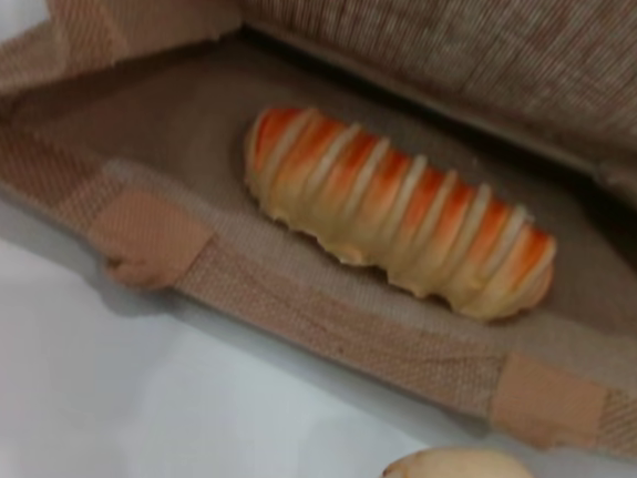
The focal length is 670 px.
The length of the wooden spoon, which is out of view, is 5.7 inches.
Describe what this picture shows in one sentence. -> A striped orange and cream bread-like item lies inside a brown woven fabric container on a white surface, with part of a tan object visible at the bottom edge.
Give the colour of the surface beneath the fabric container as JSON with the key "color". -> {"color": "white"}
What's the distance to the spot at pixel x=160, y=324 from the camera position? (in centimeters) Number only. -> 24.8
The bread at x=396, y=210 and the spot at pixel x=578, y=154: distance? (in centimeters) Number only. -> 13.8
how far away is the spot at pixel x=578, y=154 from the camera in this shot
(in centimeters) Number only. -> 35.4
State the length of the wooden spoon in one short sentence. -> The wooden spoon is 5.7 inches long.
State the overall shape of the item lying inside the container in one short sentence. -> It is a long, rounded oval with ridges across it.
